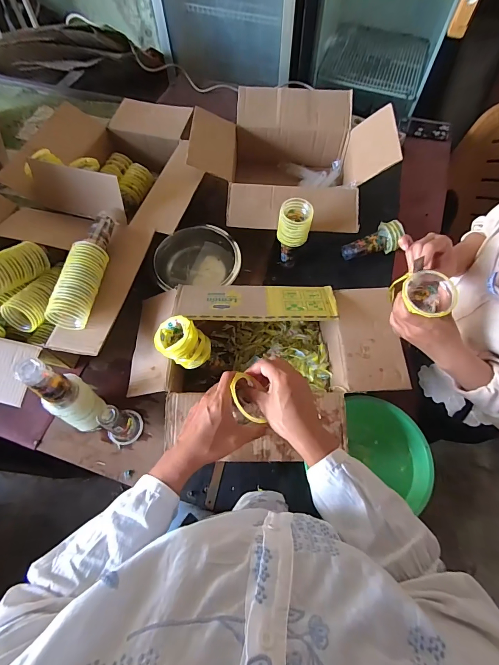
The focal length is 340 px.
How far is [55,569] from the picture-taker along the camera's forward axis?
354mm

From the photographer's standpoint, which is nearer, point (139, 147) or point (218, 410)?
point (218, 410)

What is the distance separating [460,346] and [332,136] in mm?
750

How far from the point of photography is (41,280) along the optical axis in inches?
28.88

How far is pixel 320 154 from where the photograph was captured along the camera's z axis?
1.010m

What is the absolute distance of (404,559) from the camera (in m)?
0.363

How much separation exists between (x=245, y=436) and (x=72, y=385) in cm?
36.2

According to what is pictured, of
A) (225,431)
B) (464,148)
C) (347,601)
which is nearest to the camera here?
(347,601)

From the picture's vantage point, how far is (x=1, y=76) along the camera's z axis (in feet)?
3.989

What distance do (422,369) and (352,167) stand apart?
1.862ft

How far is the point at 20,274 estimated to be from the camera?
2.296 ft

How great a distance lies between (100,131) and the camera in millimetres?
974

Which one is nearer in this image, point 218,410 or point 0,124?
point 218,410

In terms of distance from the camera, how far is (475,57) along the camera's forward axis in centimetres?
136.2

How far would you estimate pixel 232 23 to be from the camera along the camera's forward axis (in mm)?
1194

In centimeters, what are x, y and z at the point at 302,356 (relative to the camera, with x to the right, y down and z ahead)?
(11.3, 5.1, 72.1)

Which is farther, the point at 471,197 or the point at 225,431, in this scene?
the point at 471,197

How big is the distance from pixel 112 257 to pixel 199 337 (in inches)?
11.70

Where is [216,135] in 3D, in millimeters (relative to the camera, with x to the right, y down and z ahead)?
(-90, -531, 910)

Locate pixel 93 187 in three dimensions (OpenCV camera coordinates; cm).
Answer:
(-34.8, -32.4, 75.2)

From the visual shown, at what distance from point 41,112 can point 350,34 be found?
116.0 centimetres

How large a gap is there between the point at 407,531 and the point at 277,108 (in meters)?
1.055

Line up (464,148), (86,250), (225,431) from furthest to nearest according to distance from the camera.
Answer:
(464,148)
(86,250)
(225,431)
